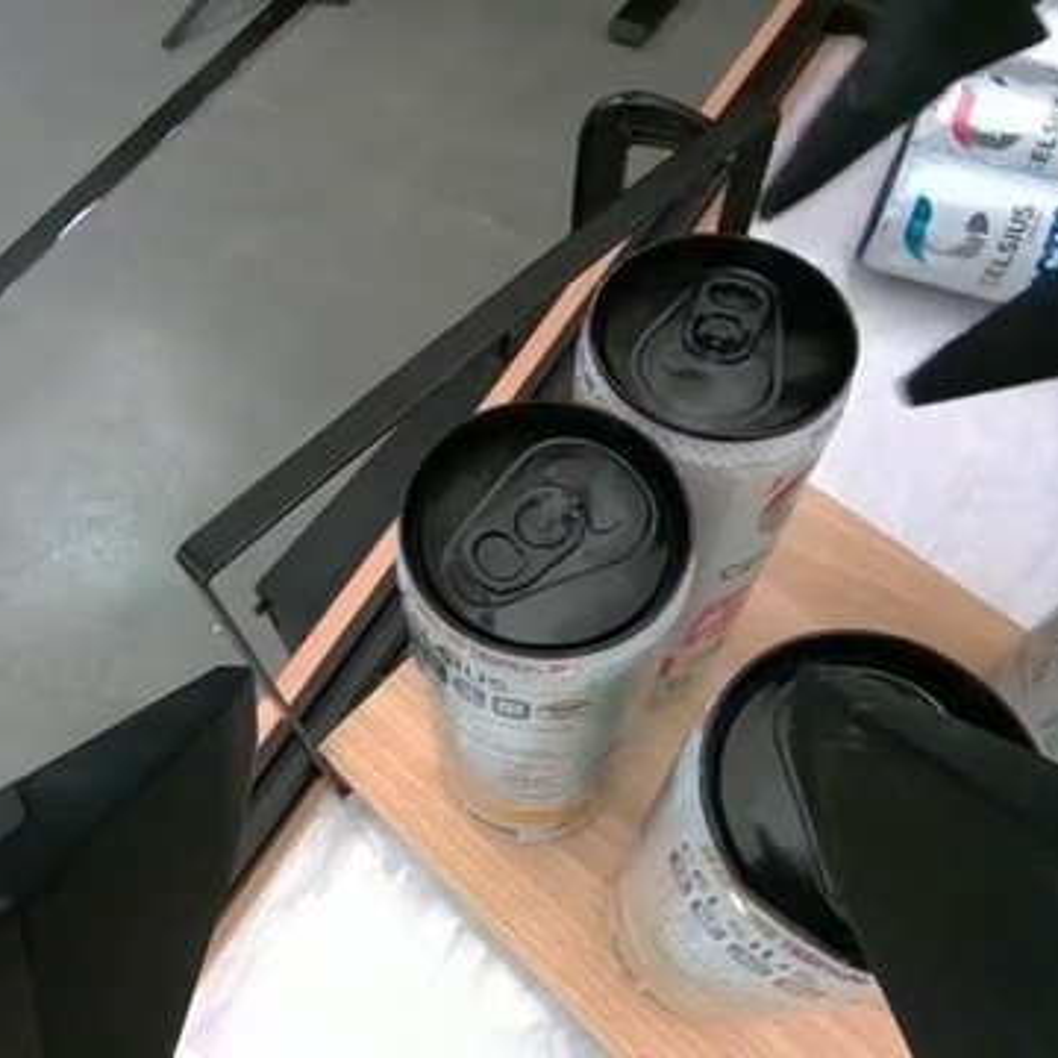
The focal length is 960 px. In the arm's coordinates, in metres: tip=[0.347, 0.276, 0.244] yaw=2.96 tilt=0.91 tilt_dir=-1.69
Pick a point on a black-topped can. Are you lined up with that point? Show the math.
Black-topped can: pixel (736, 941)
Where the gripper would land, going straight down: (518, 959)
Offset right in the picture ~ 0.036 m
Offset up in the picture ~ -0.015 m
Picture right, in the arm's axes = (cos(yaw), sin(yaw)) = (cos(2.96), sin(2.96)) = (-0.984, 0.181)
Picture up, in the arm's axes = (-sin(yaw), cos(yaw)) = (-0.181, -0.984)
Move = offset right * picture right + offset up * picture up = 0.036 * (-0.984, 0.181) + (-0.015) * (-0.181, -0.984) = (-0.033, 0.021) m
Target = tip + move = (0.347, 0.276) + (-0.033, 0.021) = (0.314, 0.297) m
Distance to move = sqrt((-0.033)**2 + 0.021**2) = 0.039 m
Lined up (within 0.02 m)? 0.039 >= 0.02, so no
